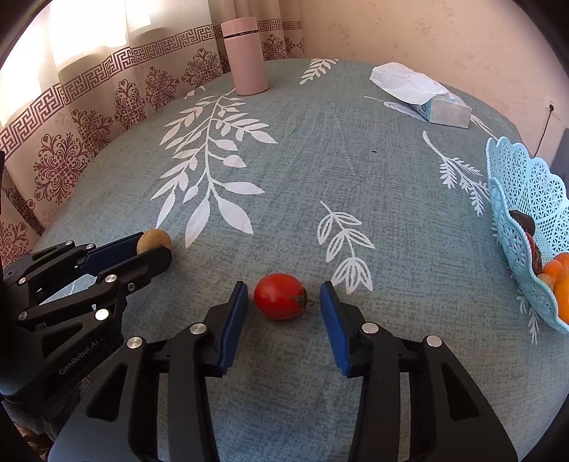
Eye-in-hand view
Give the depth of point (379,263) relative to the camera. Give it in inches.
5.2 inches

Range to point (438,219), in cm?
14.5 centimetres

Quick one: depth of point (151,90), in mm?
381 millimetres

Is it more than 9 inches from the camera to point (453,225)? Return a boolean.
False

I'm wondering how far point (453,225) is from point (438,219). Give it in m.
0.016 metres

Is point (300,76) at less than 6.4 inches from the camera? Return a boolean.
False

